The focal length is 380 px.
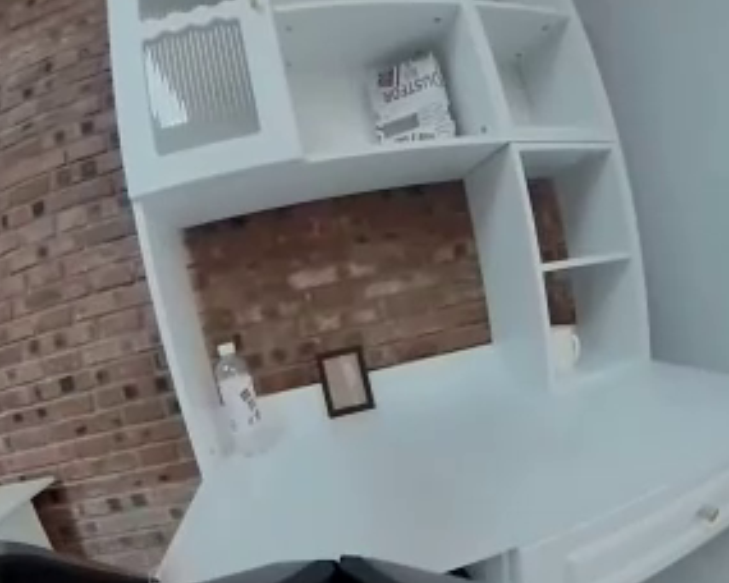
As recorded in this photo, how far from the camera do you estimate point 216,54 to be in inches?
24.92

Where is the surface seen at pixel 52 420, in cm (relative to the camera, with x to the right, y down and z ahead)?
(-83.0, 31.1, 79.8)

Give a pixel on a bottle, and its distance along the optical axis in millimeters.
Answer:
[236,400], 677 millimeters

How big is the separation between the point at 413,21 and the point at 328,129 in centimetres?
30.2

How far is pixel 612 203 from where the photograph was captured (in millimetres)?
818

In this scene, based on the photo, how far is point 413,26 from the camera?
79.5cm

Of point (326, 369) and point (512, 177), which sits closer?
point (512, 177)

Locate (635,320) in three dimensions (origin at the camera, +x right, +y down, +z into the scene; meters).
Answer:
(0.622, 0.046, 0.795)

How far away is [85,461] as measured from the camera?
2.647 feet

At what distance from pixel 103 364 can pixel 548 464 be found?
99.2cm

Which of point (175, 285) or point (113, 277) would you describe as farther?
point (113, 277)

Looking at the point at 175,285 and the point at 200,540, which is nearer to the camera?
the point at 200,540

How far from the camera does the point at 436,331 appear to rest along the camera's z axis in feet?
3.323

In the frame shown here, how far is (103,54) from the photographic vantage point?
0.877m

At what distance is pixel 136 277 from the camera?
2.864ft

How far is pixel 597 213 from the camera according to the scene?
0.868 meters

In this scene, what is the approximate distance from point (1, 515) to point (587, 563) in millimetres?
1093

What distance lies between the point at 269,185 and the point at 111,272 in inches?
19.14
